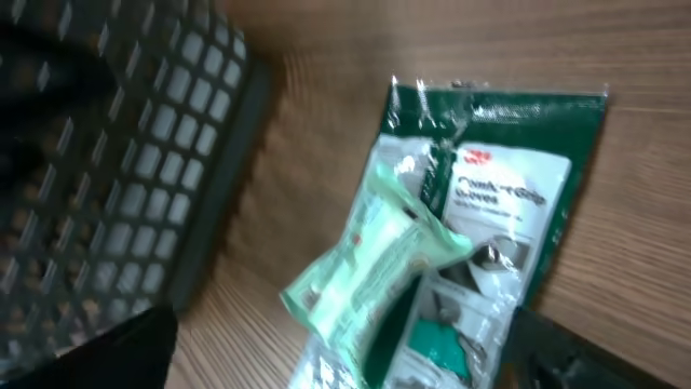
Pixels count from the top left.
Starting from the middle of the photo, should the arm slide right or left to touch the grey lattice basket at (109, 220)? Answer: Left.
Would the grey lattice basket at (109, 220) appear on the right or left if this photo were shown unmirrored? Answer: Left.
